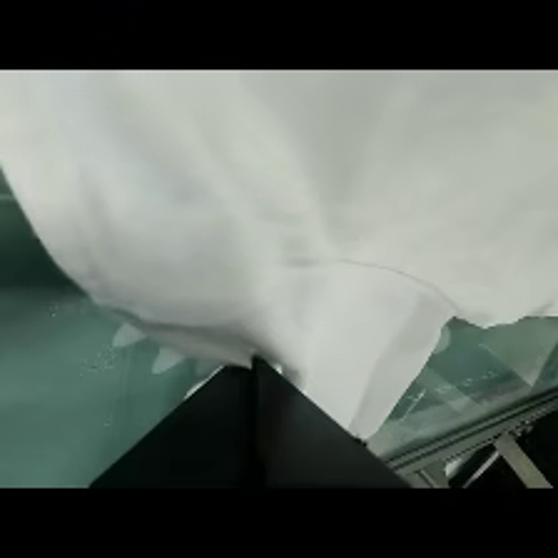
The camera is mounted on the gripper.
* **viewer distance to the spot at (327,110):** 0.161 m
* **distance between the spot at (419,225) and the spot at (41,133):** 0.153 m
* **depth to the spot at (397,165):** 0.197 m
